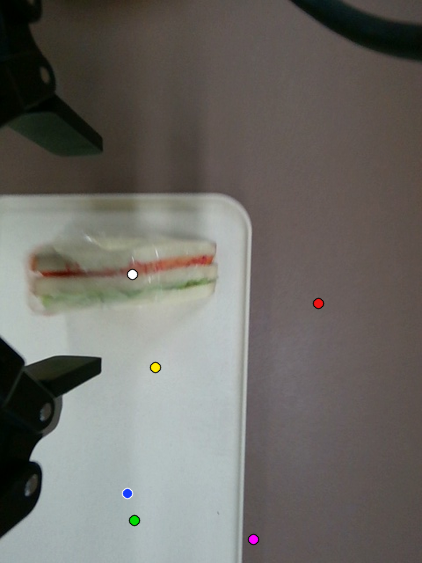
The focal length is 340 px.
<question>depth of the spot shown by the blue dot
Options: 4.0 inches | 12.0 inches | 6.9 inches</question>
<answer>12.0 inches</answer>
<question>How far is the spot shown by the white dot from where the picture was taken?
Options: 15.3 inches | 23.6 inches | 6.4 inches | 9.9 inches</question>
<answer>9.9 inches</answer>
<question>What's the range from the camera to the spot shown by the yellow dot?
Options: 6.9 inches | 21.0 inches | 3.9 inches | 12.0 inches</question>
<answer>12.0 inches</answer>
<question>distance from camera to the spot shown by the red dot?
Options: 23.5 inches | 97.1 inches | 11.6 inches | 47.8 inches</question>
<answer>11.6 inches</answer>
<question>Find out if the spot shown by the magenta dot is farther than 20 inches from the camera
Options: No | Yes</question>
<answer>No</answer>
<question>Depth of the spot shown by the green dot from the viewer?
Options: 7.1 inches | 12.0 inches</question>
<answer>12.0 inches</answer>
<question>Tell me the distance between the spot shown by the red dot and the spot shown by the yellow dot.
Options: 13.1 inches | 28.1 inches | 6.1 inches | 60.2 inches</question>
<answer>6.1 inches</answer>
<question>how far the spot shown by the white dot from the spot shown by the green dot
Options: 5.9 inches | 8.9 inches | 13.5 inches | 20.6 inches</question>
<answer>8.9 inches</answer>
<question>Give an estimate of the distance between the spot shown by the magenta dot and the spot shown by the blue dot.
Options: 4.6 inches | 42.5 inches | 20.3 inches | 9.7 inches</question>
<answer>4.6 inches</answer>
